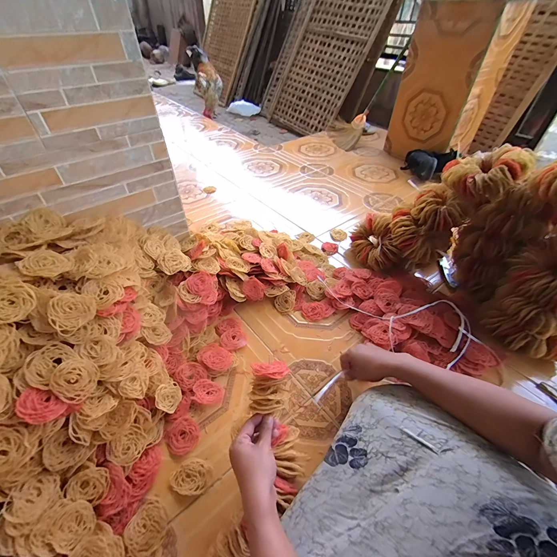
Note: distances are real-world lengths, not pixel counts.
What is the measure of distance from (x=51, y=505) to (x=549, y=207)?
1.026 m

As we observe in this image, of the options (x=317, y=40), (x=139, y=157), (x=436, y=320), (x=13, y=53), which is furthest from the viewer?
(x=317, y=40)

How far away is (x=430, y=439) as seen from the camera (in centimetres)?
41.4

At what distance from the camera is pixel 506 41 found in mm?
1126

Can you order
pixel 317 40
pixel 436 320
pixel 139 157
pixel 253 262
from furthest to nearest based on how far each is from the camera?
pixel 317 40, pixel 253 262, pixel 436 320, pixel 139 157

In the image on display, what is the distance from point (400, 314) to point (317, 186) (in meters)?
0.817

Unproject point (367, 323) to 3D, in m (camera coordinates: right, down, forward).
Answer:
(0.222, 0.113, 0.700)

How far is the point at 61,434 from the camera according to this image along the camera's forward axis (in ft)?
1.408

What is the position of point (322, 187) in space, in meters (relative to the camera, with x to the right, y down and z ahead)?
(0.202, -0.414, 1.285)

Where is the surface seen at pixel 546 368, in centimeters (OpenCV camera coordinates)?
(59.3, 20.0, 62.2)

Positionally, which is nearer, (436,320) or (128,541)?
(128,541)

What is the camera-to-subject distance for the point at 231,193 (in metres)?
1.352

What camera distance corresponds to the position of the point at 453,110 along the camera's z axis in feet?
4.179

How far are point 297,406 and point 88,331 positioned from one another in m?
0.408

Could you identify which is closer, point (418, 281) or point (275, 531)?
point (275, 531)

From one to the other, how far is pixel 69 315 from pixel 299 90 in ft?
7.615

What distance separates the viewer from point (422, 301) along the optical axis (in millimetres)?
728

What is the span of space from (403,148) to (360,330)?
1.249 metres

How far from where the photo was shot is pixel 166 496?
0.474 metres

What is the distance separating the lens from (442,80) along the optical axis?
123.5 centimetres

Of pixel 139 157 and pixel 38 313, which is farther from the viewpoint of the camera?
pixel 139 157

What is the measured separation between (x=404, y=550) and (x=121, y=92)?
82.5 cm

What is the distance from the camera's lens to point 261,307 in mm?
761
